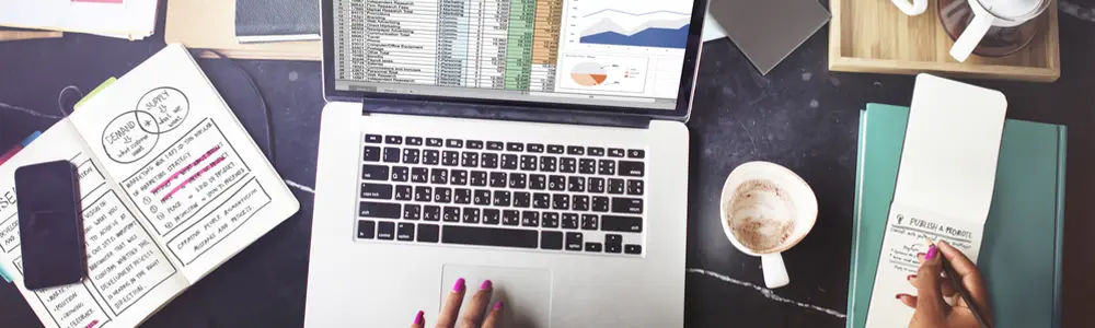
**Question:** Tell me how wide the notebook page located at (185, 161) is.
**Answer:** I'd estimate 13.0 centimetres.

**Question:** Tell me how wide the black smartphone located at (50, 224) is.
**Answer:** I'd estimate 6.0 centimetres.

**Question:** Tell me how wide the white mug located at (767, 214) is.
**Answer:** I'd estimate 9.2 centimetres.

**Question:** Tell me the actual length of the notebook page located at (185, 161).
**Answer:** My estimate is 20.2 centimetres.

**Question:** what depth is the notebook page located at (185, 161) at
**Answer:** It's about 81.0 centimetres away.

**Question:** How much does the laptop hinge located at (504, 113) measure along its longest side?
**Answer:** It comes to about 28.3 centimetres.

**Question:** Need to know how long the laptop keyboard located at (502, 194) is before moving on.
**Answer:** close to 26.9 centimetres

